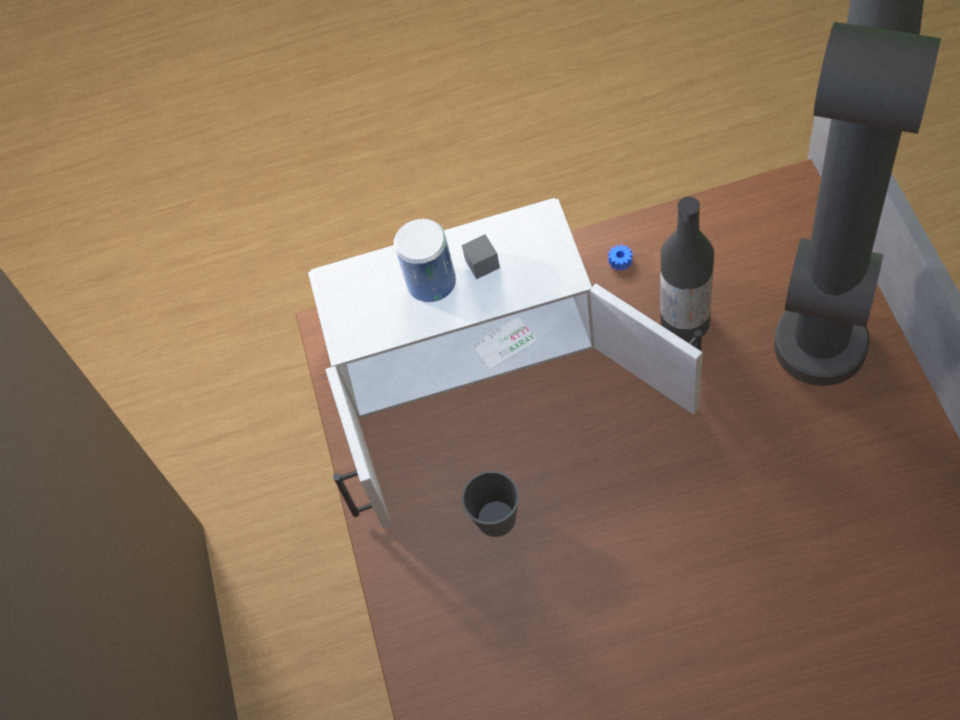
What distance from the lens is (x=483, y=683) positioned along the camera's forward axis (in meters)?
1.78

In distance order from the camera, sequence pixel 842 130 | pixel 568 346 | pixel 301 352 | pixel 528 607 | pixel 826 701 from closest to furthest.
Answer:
pixel 842 130 → pixel 826 701 → pixel 528 607 → pixel 568 346 → pixel 301 352

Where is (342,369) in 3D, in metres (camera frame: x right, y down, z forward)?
(-0.202, 0.014, 1.923)

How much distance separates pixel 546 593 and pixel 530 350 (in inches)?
15.31

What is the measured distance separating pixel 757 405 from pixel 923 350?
25.1cm

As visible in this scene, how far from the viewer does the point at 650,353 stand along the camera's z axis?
1884 millimetres

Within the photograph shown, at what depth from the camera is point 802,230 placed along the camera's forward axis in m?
2.08

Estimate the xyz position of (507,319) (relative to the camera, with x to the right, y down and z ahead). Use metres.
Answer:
(0.043, -0.063, 2.050)

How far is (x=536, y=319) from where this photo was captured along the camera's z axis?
2044 mm

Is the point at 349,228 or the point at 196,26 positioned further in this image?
the point at 196,26

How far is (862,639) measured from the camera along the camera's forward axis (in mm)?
1747

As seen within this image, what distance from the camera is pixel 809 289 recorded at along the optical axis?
177.8 cm

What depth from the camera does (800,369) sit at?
191.9 cm

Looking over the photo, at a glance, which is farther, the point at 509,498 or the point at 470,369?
the point at 470,369

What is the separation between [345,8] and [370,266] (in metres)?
1.60

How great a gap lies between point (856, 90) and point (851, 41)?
52mm

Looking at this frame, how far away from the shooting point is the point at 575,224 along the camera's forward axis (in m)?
2.92
